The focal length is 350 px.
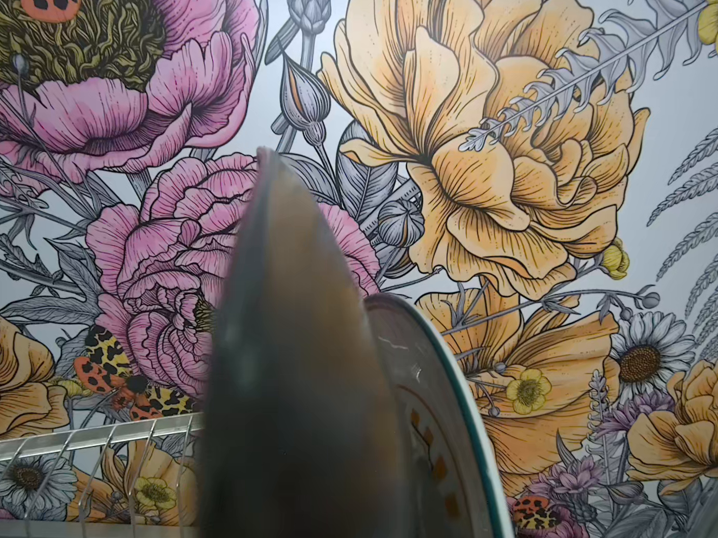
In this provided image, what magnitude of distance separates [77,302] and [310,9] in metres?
0.39

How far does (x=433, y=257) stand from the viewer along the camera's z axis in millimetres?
391

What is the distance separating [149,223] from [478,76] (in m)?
0.37

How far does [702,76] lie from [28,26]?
631mm

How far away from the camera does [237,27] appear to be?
334 mm

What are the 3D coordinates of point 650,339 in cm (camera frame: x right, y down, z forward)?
(36.7, 8.3, 40.8)

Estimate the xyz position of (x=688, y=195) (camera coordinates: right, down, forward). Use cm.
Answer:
(36.0, -7.5, 35.5)

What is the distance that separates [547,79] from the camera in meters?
0.33

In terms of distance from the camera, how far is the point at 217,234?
1.292ft

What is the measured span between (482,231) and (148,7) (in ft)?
1.23

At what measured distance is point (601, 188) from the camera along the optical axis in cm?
35.8

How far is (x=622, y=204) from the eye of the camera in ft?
1.19

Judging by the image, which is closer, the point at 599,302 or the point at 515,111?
the point at 515,111

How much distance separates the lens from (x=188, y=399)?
0.46 m

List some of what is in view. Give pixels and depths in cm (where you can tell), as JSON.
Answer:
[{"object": "teal-rimmed round plate", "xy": [435, 422]}, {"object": "rack", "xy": [30, 449], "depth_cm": 23.3}, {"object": "black plate", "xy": [295, 352]}]

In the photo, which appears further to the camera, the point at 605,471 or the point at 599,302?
the point at 605,471

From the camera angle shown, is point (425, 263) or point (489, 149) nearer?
point (489, 149)

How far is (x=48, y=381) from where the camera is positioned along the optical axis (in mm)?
462
